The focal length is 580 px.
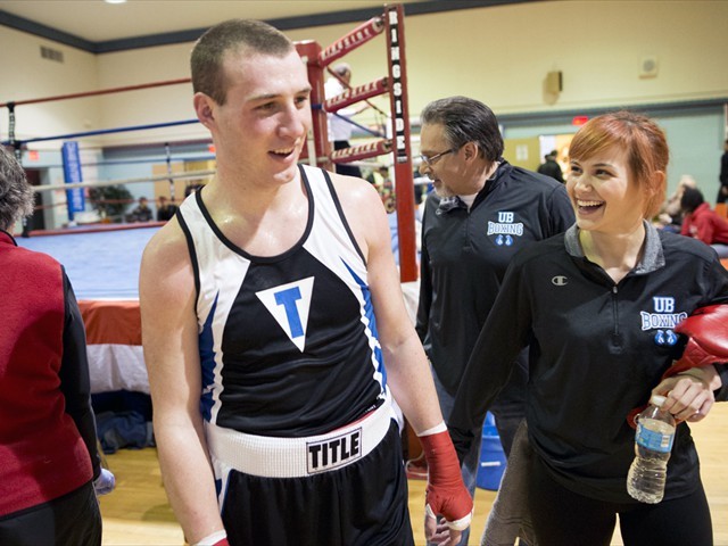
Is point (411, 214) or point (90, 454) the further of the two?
point (411, 214)

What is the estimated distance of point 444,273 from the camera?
6.17ft

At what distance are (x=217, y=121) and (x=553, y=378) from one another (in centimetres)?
89

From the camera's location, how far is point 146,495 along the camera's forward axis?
8.82 ft

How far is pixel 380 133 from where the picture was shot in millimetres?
6230

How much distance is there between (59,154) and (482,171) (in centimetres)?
1135

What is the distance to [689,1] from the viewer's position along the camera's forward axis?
9.67 m

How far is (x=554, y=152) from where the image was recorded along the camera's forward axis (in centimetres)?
807

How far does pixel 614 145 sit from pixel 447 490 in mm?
810

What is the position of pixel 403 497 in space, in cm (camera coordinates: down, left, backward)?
(45, -8, -118)

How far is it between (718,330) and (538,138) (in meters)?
9.96

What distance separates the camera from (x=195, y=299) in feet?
3.26

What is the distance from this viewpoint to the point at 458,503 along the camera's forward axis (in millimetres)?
1228

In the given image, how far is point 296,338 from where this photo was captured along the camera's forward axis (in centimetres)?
102

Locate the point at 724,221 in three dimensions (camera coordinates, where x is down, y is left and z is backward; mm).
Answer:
(-526, -3661, -5945)

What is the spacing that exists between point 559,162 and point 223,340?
9897 millimetres

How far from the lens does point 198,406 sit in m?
1.05

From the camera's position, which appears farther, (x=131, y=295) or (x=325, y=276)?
(x=131, y=295)

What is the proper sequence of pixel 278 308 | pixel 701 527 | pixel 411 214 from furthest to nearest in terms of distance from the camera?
pixel 411 214 → pixel 701 527 → pixel 278 308

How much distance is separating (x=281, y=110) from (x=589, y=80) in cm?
1047

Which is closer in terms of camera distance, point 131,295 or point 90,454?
point 90,454

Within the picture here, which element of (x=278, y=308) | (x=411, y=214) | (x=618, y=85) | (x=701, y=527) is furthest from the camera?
(x=618, y=85)

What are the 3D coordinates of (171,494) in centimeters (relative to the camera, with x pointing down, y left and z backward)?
(39, 34, -102)
